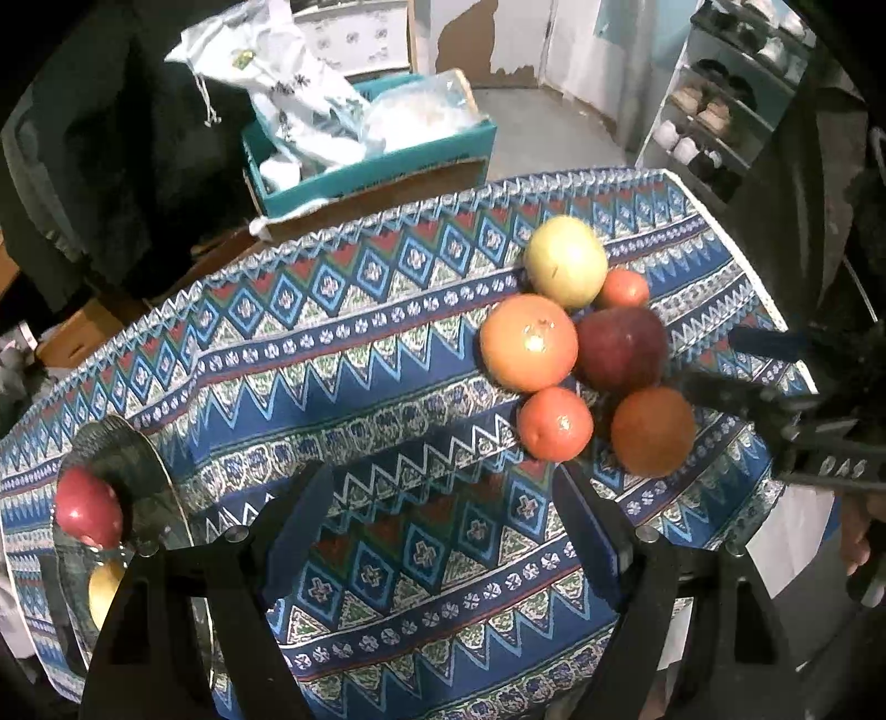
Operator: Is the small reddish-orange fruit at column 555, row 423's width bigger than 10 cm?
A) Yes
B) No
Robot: B
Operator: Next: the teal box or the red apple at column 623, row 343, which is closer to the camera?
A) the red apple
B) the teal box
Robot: A
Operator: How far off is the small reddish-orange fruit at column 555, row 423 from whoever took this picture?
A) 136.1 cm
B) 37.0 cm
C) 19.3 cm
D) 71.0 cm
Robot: C
